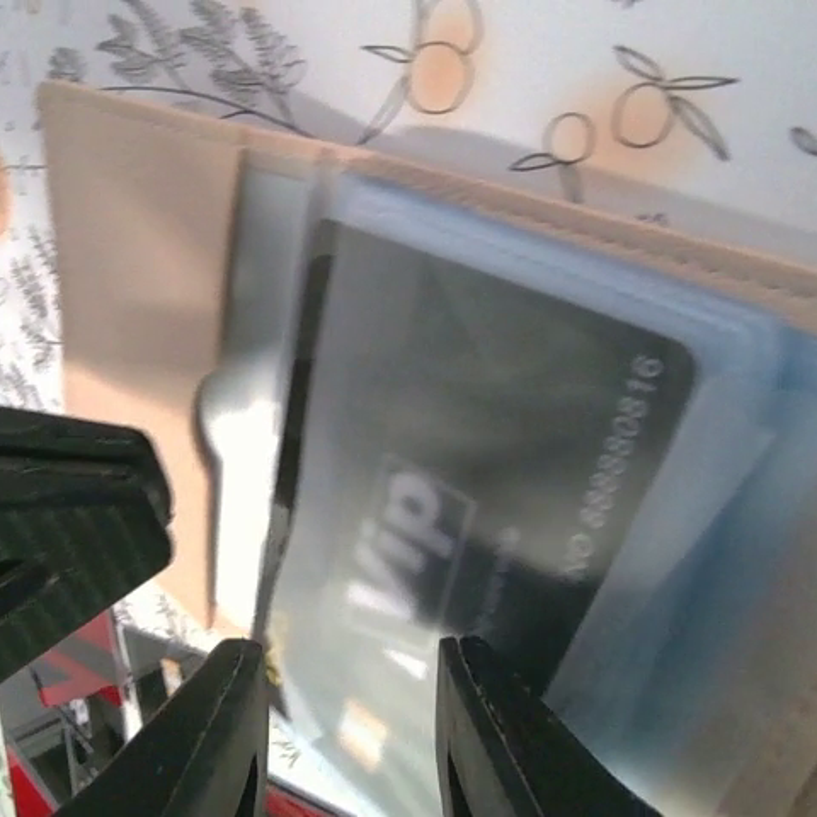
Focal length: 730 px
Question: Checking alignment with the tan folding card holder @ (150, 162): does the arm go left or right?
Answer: left

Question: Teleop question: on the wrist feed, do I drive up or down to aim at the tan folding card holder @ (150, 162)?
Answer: up

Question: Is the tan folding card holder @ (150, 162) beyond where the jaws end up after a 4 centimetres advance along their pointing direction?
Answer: yes

